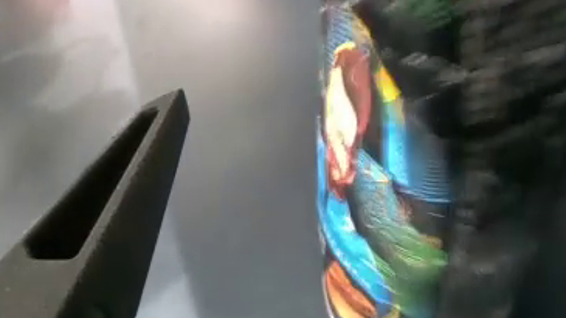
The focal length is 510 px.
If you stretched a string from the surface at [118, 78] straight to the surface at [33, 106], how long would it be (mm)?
47 millimeters
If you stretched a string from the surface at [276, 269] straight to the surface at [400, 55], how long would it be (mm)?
151 millimeters
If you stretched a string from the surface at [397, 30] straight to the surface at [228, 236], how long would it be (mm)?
166 millimeters
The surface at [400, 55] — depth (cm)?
8.0 centimeters
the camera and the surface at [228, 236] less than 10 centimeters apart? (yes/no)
no
